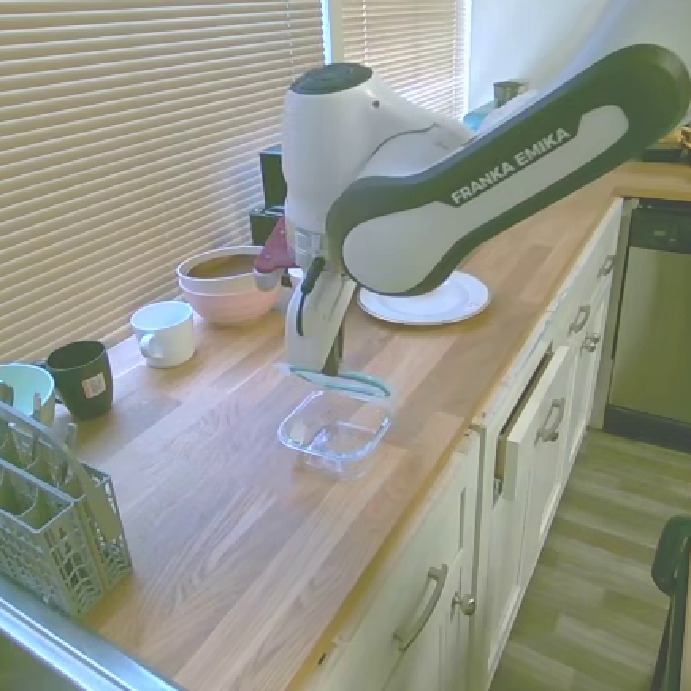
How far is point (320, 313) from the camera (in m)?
0.568
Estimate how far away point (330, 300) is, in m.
0.589
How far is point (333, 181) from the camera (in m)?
0.526
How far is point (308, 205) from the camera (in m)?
0.551
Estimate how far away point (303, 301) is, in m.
0.561
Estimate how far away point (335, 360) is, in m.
0.713
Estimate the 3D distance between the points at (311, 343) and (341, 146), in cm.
17.9
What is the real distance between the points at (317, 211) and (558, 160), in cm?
22.6
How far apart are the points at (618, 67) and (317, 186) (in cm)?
25.0
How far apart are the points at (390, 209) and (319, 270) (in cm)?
16.3
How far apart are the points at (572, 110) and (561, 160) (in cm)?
3.1
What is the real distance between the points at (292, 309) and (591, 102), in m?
0.304
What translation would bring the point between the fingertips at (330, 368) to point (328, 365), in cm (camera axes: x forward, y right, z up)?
-1.8, -0.2, 0.5
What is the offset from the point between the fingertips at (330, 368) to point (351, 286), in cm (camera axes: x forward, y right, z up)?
-6.9, 2.3, 9.5
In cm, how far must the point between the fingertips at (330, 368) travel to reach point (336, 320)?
12.2
